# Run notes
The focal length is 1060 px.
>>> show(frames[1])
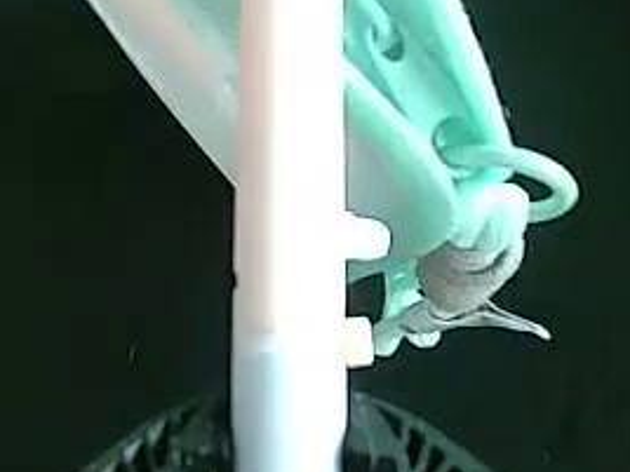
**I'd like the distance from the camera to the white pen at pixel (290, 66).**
13.4 cm.

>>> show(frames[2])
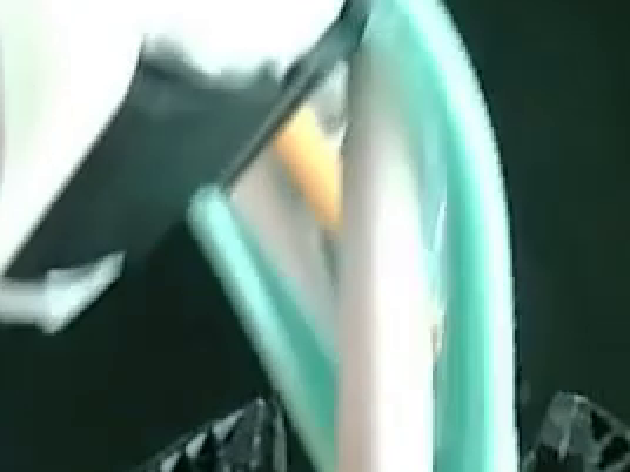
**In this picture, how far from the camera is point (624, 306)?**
37.1 cm.

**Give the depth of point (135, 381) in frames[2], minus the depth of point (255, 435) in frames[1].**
21.2 cm.

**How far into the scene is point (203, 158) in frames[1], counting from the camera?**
35.5 cm.

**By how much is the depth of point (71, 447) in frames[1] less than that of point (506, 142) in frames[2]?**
5.6 cm.

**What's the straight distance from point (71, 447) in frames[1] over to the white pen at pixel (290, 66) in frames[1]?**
22.3 cm.

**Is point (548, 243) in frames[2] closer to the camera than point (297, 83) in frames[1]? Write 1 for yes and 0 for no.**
0

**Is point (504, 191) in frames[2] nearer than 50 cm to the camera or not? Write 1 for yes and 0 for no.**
1

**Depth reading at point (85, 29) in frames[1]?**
35.9 cm.

